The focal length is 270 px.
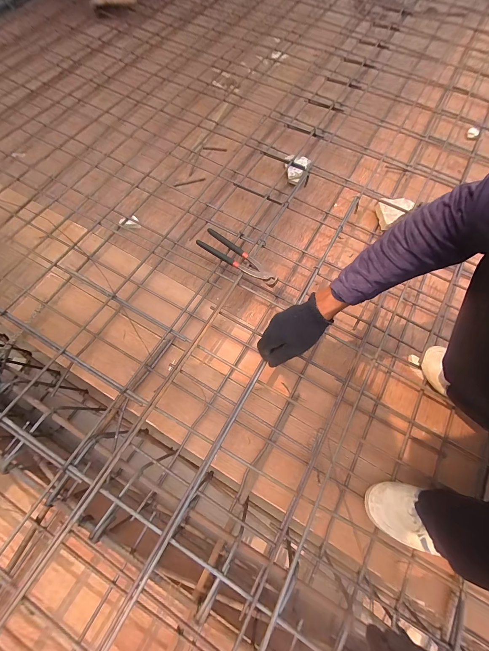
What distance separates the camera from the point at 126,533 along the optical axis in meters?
0.51

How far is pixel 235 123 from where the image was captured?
863 mm

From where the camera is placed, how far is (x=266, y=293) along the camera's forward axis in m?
0.65

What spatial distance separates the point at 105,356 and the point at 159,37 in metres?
1.36

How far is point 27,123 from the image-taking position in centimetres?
86.5

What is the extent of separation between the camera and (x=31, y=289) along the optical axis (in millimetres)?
646

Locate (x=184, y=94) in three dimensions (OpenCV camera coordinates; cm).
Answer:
(-21.4, -82.0, 93.8)

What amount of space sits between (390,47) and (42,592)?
1.93m

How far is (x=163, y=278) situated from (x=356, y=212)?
1.884 ft

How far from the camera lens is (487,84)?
1.02 meters

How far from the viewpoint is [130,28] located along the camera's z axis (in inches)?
43.54

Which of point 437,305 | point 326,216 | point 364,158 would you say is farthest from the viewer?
point 364,158

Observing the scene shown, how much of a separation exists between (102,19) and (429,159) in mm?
1454

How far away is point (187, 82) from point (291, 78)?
37.6 centimetres

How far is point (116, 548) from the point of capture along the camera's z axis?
43.9 centimetres

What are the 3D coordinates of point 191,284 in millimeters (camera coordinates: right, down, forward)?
(-135, -106, 676)

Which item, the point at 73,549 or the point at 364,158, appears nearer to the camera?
the point at 73,549

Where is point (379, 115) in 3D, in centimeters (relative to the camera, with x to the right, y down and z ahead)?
(46.3, -72.4, 91.1)

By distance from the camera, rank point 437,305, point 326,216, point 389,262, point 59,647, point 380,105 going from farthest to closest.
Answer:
point 380,105, point 326,216, point 437,305, point 59,647, point 389,262

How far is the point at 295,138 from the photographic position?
839 millimetres

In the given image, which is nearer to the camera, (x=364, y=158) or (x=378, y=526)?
(x=378, y=526)

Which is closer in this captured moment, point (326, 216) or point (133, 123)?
point (326, 216)

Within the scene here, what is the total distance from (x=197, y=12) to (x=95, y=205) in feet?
3.87
